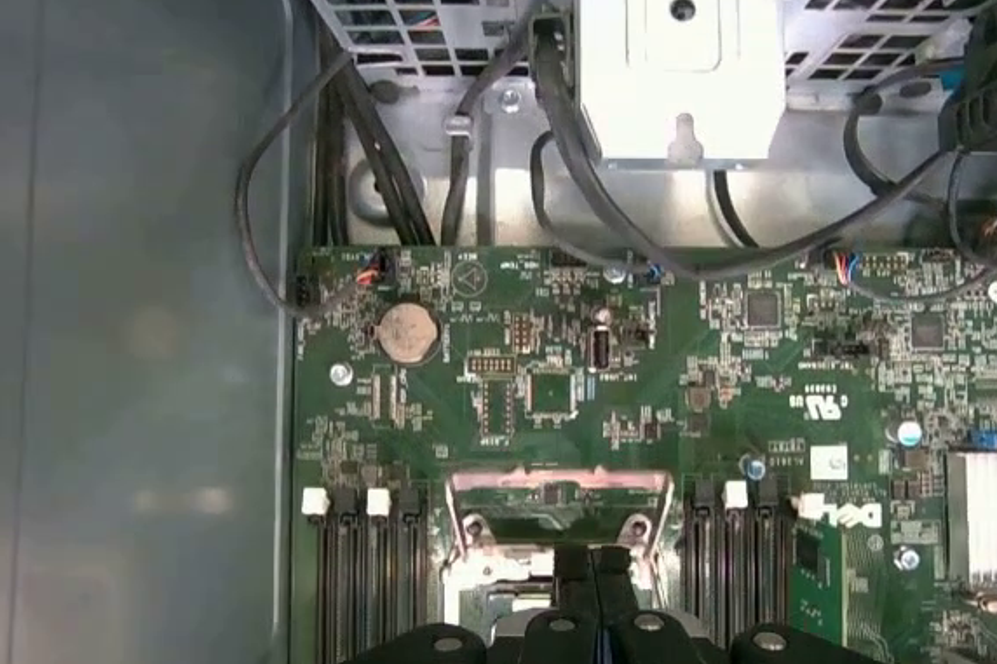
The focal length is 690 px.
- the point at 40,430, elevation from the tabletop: 3.1 cm.
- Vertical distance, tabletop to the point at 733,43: 0.0 cm.
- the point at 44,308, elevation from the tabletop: 3.2 cm.
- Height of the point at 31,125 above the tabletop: 3.8 cm.
